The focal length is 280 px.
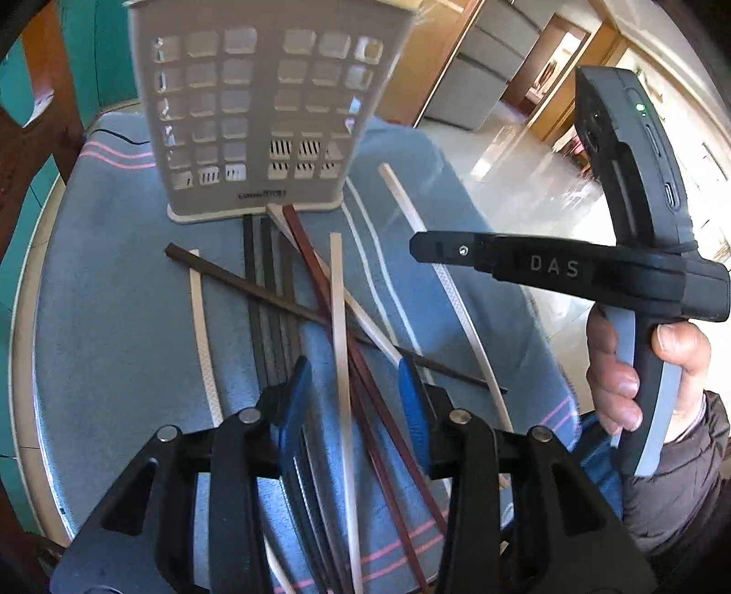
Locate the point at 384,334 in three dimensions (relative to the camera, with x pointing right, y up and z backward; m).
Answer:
(0.017, -0.023, -0.158)

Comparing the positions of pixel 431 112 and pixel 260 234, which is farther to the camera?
pixel 431 112

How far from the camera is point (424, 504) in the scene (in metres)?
0.115

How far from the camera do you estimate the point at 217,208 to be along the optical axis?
15.7cm

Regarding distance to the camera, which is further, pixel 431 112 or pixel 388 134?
pixel 431 112

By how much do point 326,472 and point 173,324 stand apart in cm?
10.6

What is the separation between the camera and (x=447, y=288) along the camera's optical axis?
0.187 metres

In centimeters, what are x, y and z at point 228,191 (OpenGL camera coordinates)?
(-7.5, 6.2, -14.8)

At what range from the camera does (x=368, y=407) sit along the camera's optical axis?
5.32 inches

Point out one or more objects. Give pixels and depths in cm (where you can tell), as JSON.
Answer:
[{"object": "white holder", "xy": [256, 123]}, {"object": "blue cloth", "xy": [114, 283], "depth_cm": 11.6}]

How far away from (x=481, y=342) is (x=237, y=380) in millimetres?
152

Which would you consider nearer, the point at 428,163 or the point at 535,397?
the point at 535,397

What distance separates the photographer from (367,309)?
0.533 ft

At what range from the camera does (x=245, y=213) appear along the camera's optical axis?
0.166 metres

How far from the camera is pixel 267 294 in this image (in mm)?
145

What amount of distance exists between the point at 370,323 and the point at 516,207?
4.566 ft

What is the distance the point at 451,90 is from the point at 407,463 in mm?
1649

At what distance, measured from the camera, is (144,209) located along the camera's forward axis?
14.1 centimetres
